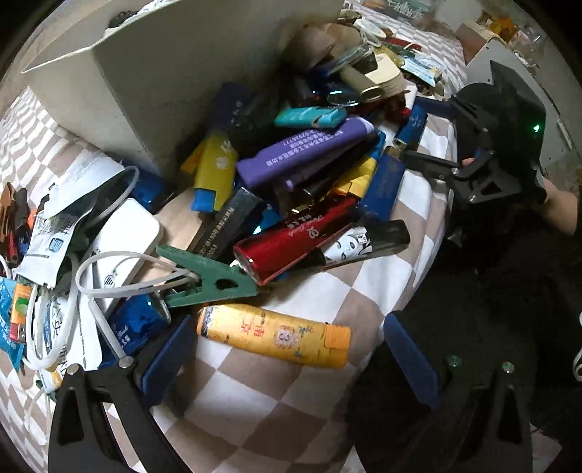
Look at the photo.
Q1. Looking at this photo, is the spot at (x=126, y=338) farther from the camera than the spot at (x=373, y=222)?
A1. No.

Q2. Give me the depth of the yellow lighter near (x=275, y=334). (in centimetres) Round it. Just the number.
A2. 10

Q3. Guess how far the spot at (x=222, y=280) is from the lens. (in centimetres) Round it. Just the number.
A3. 10

